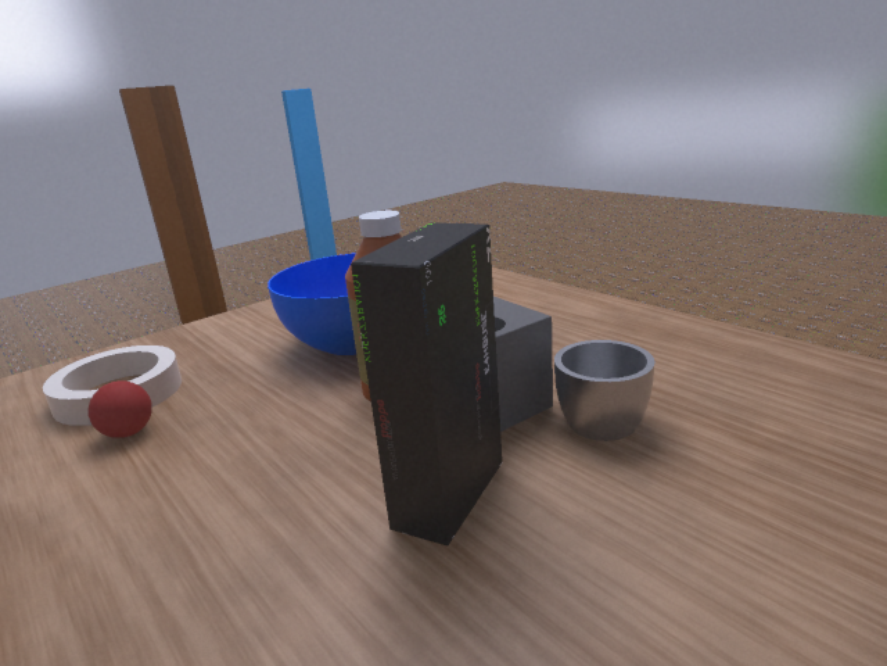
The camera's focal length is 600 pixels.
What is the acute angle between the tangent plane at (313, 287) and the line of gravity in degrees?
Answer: 16
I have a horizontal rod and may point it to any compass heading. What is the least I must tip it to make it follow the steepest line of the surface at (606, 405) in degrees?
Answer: 85
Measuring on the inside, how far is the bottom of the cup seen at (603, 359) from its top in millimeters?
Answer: 44
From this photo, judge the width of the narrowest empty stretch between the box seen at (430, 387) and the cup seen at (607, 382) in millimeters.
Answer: 52
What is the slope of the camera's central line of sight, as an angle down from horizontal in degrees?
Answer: 23
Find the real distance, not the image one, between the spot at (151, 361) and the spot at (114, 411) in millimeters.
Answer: 127
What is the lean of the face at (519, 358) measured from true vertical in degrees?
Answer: 0
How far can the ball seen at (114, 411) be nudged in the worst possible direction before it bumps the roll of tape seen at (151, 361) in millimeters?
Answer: 8
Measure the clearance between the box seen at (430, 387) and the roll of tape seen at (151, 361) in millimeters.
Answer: 265
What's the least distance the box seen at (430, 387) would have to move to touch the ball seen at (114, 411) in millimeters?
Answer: 227
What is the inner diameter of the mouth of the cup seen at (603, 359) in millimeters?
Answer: 56
